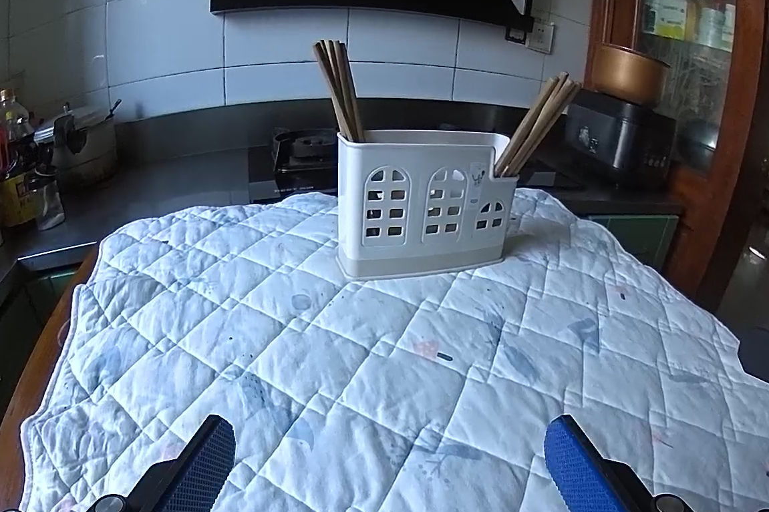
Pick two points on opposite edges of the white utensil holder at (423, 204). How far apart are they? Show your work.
Physical size ≈ 15.7 cm
Opposite edges: (427, 273), (428, 130)
Size in pixels = √((428 - 427)² + (273 - 130)²) = 143 px
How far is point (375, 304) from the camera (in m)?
0.390
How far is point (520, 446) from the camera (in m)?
0.260
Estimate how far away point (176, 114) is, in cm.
88.2
